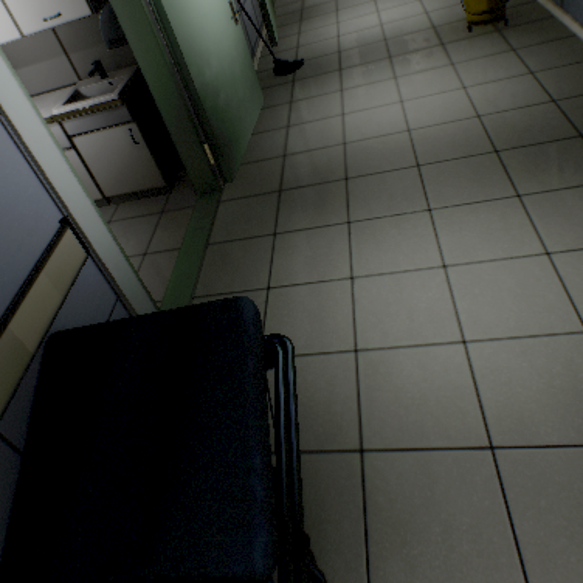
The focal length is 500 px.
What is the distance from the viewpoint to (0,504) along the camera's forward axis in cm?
158

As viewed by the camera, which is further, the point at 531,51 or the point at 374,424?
the point at 531,51

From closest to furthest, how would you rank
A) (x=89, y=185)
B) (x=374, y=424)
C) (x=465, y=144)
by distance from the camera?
(x=374, y=424) → (x=465, y=144) → (x=89, y=185)

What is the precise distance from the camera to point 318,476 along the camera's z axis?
2.22 m

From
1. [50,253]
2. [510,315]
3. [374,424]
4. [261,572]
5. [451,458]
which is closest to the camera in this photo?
[261,572]

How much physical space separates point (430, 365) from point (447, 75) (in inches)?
117

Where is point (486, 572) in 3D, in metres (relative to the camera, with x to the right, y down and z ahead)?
(0.63, 0.90, 1.89)

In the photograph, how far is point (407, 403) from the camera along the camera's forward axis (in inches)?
92.4

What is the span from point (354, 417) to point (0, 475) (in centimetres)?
141

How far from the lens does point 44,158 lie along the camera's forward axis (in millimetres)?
1807

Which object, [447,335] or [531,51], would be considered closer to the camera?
[447,335]

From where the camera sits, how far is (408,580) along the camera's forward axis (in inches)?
75.9

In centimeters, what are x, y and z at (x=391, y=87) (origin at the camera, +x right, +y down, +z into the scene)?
(90, -187, 438)

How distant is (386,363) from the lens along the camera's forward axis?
8.21ft

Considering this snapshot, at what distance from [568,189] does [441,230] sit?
747 millimetres

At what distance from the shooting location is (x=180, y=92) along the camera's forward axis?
3.27m

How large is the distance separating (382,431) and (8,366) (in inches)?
59.5

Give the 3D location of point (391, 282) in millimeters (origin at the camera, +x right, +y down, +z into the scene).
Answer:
(538, -71, 2831)

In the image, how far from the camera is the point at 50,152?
184cm

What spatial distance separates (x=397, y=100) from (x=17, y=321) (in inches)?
143

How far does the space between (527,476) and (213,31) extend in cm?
348

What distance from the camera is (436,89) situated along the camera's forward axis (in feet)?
13.6

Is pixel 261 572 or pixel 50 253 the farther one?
pixel 50 253
